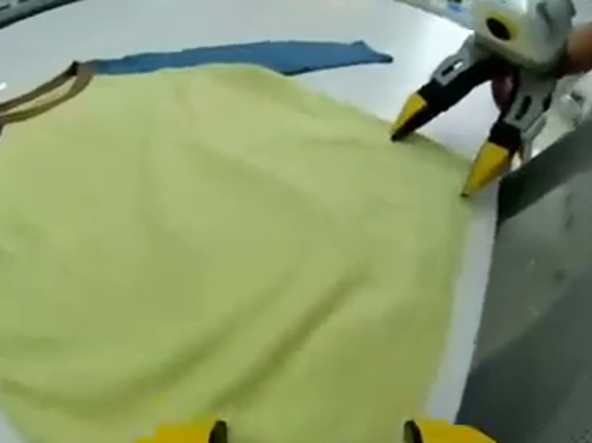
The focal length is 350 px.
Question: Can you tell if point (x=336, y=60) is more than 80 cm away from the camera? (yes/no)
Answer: no

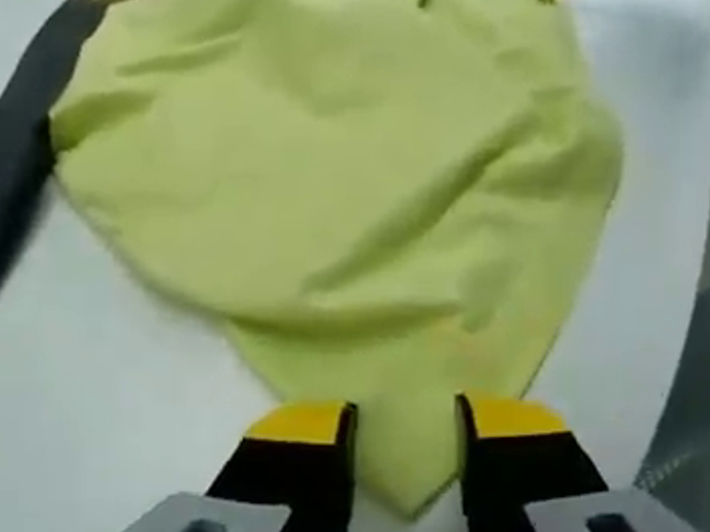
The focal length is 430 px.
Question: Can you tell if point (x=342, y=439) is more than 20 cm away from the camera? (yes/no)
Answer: no

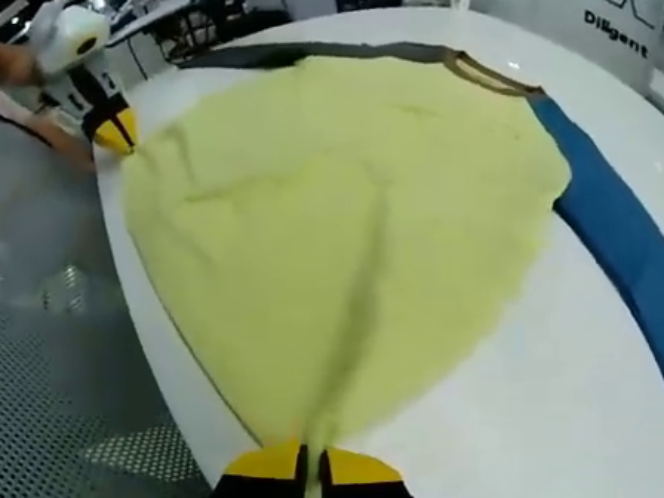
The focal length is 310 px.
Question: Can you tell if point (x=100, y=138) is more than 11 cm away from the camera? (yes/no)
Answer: yes

